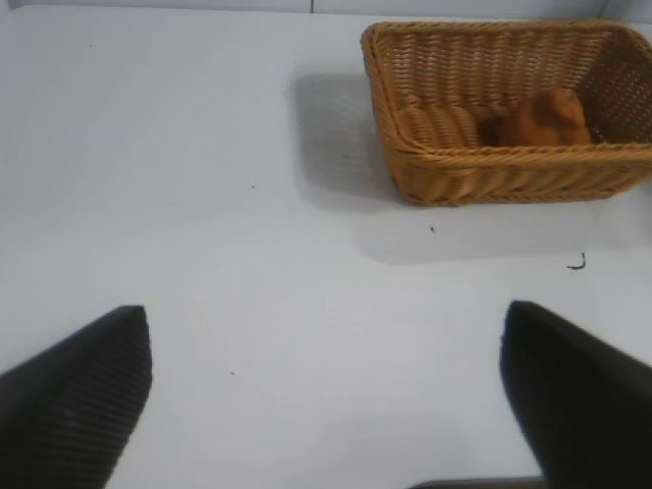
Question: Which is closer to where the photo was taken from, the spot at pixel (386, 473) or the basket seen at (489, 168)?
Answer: The spot at pixel (386, 473).

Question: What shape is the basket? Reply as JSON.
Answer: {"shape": "rectangular"}

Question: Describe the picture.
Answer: A brown wicker basket holding an orange-brown lump sits on a white surface with a few small dark marks, and two dark gripper fingers show at the lower edges.

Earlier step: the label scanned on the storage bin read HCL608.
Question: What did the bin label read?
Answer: The bin label read HCL608.

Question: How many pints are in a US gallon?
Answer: 8 pints

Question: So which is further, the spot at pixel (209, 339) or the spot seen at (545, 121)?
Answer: The spot seen at (545, 121).

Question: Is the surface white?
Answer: Yes, it's white.

